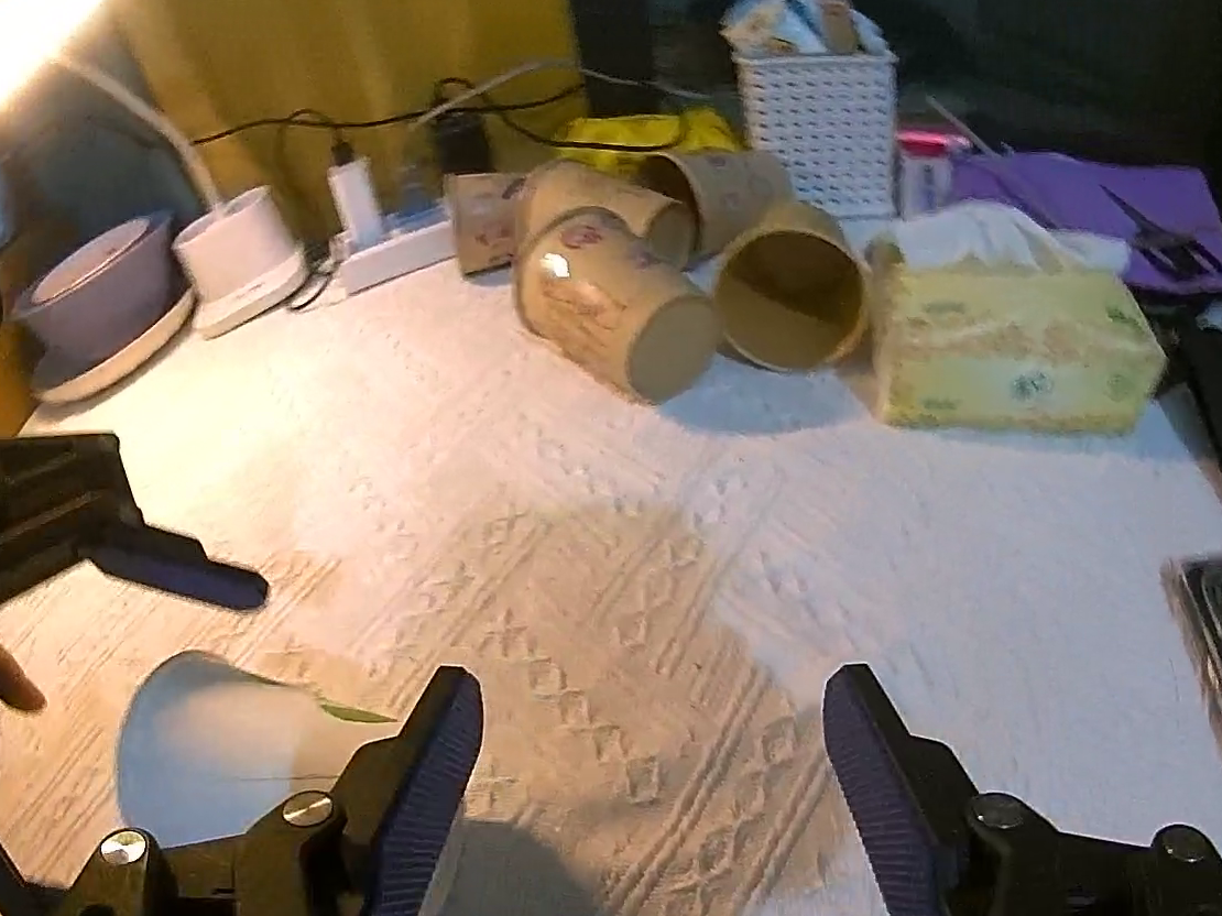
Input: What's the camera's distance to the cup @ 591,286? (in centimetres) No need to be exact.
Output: 28 cm
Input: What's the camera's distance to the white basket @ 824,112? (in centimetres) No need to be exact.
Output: 37 cm
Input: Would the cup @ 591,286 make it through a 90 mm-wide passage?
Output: yes
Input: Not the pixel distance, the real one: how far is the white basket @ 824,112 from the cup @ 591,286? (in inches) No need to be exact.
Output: 9 in
